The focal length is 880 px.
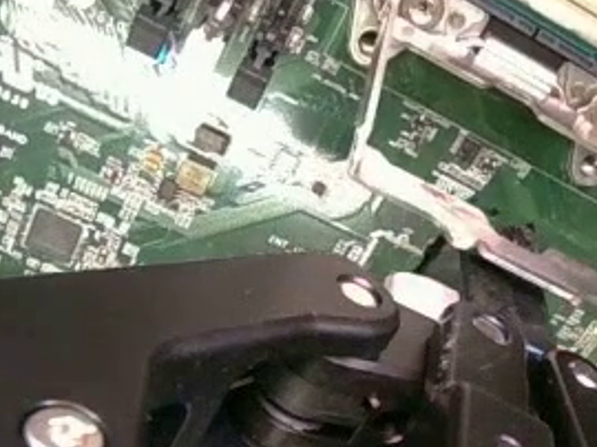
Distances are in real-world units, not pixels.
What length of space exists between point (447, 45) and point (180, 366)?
4.42 inches

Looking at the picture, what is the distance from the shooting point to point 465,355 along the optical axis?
0.11 meters

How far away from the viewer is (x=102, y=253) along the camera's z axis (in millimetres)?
214

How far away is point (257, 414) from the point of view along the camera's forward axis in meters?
0.11

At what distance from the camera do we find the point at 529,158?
194mm

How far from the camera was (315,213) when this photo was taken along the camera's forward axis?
0.671 ft

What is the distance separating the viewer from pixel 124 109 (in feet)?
0.65

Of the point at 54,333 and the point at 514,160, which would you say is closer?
the point at 54,333

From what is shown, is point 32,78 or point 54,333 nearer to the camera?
point 54,333

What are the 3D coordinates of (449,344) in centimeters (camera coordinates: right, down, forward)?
(2.0, 1.6, 11.4)

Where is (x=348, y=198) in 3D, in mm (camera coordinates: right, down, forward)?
(12, -6, 202)

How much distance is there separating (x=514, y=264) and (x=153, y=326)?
76 mm

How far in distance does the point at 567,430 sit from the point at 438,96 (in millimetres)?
98

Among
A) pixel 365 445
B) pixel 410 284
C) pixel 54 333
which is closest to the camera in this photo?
pixel 54 333

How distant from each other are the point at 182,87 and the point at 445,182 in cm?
6.0

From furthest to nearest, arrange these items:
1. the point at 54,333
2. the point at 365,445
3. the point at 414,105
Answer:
the point at 414,105, the point at 365,445, the point at 54,333

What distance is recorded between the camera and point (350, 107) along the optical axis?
0.634ft

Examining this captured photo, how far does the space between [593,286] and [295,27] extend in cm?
8.1

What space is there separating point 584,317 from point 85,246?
12.1 centimetres

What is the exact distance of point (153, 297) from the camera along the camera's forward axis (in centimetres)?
9.5

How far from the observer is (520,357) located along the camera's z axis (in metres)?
0.12

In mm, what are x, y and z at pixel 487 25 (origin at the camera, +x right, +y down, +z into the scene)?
(39, -40, 180)
